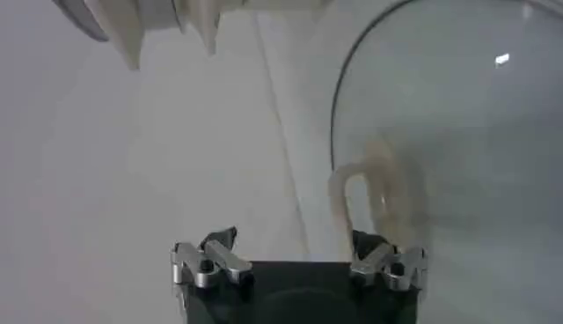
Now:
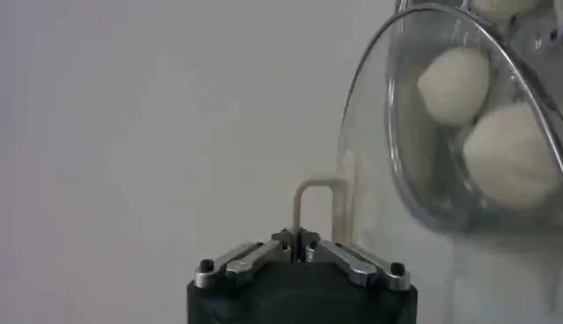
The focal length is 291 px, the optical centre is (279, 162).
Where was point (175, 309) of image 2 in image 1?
out of view
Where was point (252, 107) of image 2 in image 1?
[23, 58]
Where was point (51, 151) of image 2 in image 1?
out of view
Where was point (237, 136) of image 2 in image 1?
[17, 95]
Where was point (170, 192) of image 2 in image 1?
out of view
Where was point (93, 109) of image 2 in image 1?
out of view
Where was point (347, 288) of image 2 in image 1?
on the gripper
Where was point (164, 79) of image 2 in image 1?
out of view
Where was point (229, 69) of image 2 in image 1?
out of view
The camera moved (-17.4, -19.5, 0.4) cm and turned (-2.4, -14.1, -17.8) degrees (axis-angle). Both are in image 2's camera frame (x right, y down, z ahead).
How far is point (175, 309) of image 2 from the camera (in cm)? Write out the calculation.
Same point in image 1: out of view, so can't triangulate
Estimated depth ≈ 60.7 cm
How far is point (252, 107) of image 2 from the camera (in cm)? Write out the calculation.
Same point in image 1: (23, 58)
Lens distortion: small
Corrected for the turn = (23, 58) rotated by (2.4, 14.1, 17.8) degrees = (162, 6)
Parallax in y = 6 - 107 = -101 px
Pixels from centre = 6 - 162 = -156 px
Depth = (focal length * move down - pixels from centre * move ahead) / parallax = (291 * (-19.5) - (-156) * 0.4) / (-101) = (-5674.5 - (-62.4)) / (-101) = -5612.1 / (-101) = 55.6 cm
